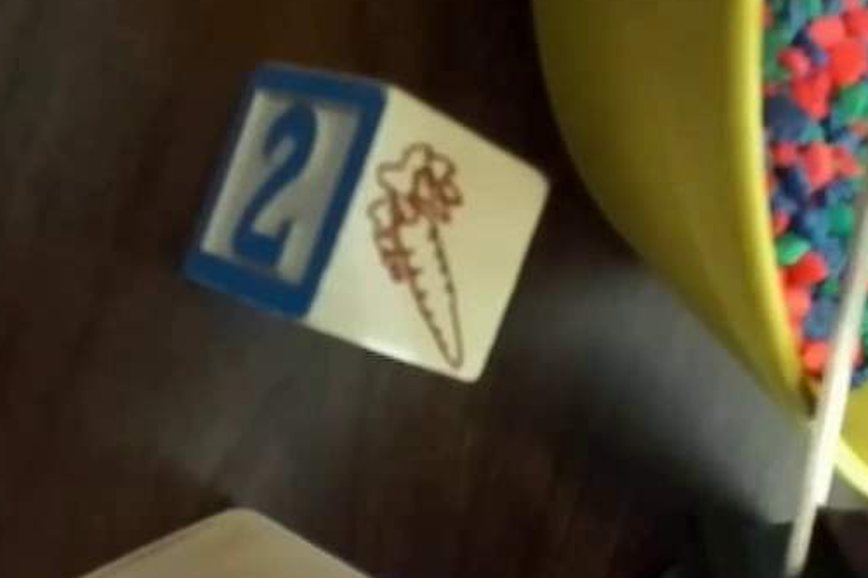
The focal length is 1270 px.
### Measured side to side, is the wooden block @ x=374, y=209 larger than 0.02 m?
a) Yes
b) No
a

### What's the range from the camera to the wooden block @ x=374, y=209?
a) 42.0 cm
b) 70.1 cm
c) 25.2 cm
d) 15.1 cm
d

